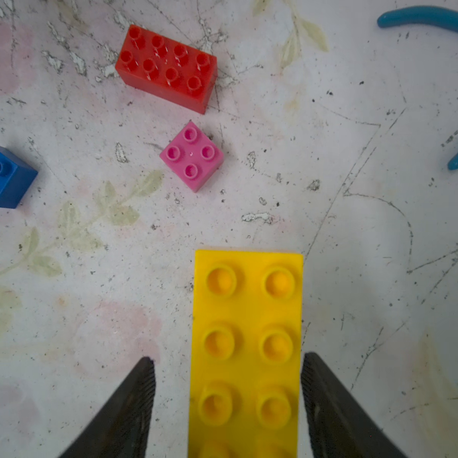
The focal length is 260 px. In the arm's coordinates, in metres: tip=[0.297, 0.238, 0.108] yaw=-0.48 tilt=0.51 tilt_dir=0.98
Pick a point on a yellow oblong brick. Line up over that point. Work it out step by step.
Yellow oblong brick: pixel (245, 349)
Going straight down, the gripper lands at: (227, 370)
Offset right in the image: about 0.004 m
Offset up in the image: about 0.016 m
Image right, in the arm's axes = (cos(yaw), sin(yaw)) = (cos(-0.48), sin(-0.48)) = (0.887, -0.462)
Image up, in the arm's axes = (-sin(yaw), cos(yaw)) = (0.462, 0.887)
Move = offset right * image right + offset up * image up = 0.004 * (0.887, -0.462) + 0.016 * (0.462, 0.887) = (0.011, 0.012) m
Target = tip + move = (0.297, 0.238) + (0.011, 0.012) = (0.308, 0.250) m
Length of the move = sqrt(0.011^2 + 0.012^2) = 0.016 m
Lined up to begin with (within 0.02 m)? 0.016 < 0.02, so yes
